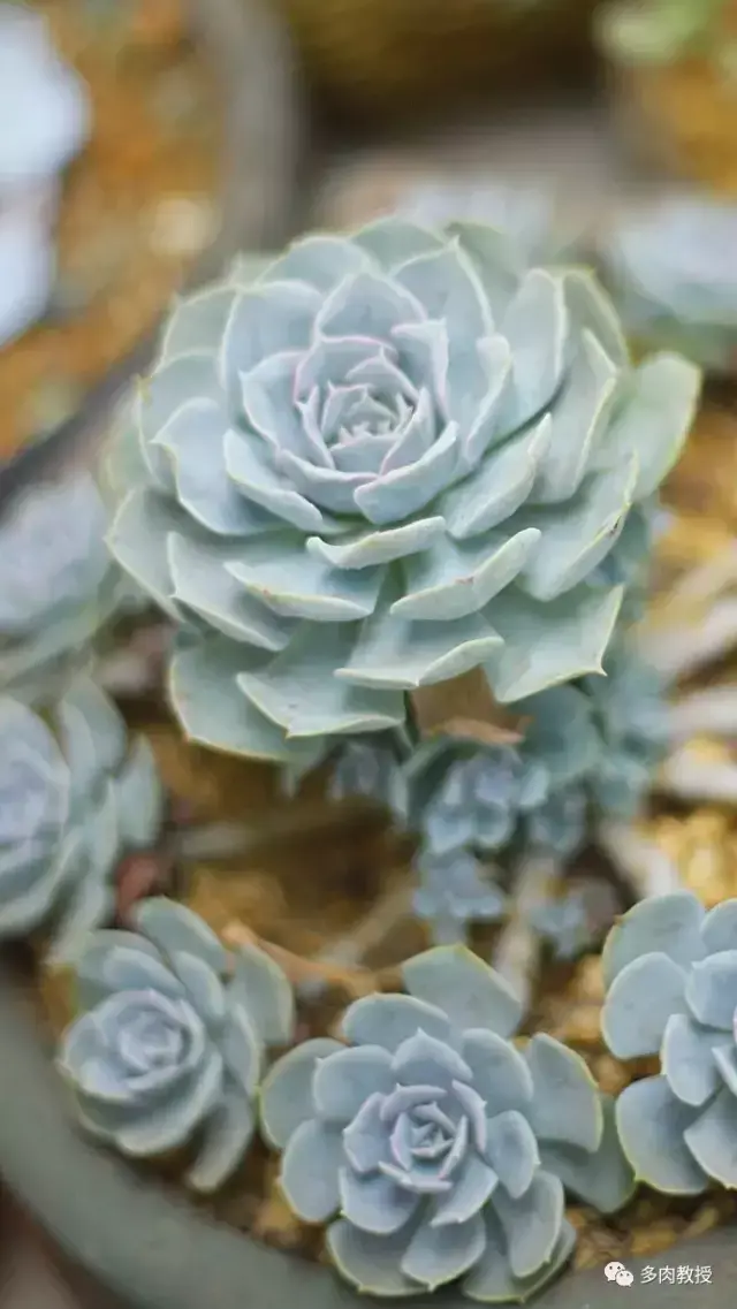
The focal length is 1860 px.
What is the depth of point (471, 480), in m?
0.362
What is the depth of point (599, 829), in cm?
41.2
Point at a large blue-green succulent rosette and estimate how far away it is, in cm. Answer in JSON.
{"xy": [388, 479], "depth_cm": 35.0}
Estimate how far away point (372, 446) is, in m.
0.358
